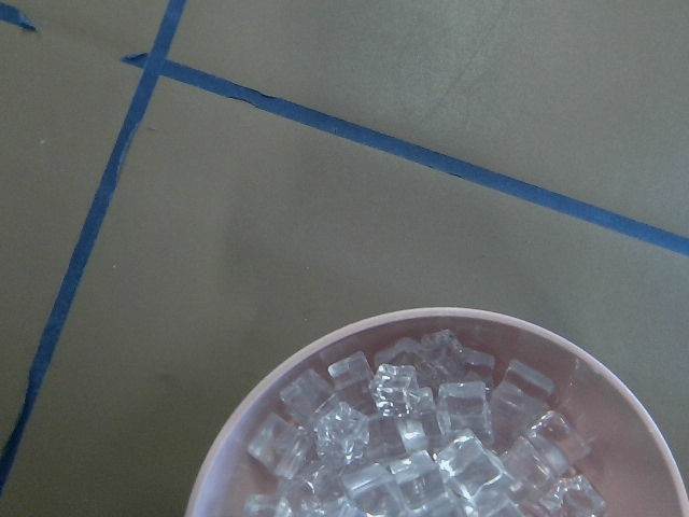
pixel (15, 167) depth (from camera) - 293 millimeters
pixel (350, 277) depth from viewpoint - 295 millimeters
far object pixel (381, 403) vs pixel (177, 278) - pixel (177, 278)
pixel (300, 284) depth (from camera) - 294 millimeters
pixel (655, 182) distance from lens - 302 millimeters
